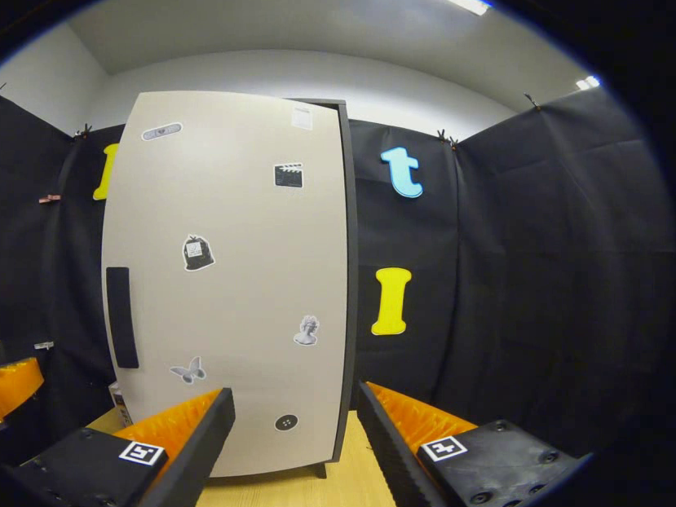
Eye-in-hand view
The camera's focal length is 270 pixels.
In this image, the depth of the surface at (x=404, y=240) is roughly 45.6 in.
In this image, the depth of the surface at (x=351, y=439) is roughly 25.0 in.
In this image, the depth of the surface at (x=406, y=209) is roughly 46.0 in.
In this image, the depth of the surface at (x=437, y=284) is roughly 46.5 in.
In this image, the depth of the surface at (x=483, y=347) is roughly 37.9 in.
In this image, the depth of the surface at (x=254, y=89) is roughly 41.7 in.
